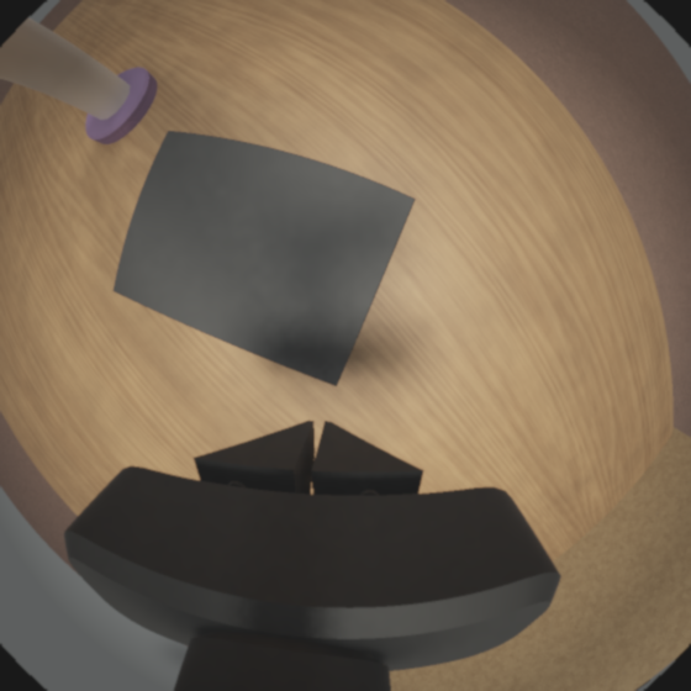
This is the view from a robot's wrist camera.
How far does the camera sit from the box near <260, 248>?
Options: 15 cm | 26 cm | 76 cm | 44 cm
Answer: 15 cm
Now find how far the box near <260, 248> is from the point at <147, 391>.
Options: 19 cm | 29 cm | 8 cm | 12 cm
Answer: 19 cm
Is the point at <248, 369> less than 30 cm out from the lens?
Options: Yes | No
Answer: Yes
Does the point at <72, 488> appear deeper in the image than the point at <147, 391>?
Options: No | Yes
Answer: Yes
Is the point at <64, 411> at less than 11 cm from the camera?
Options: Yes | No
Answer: No
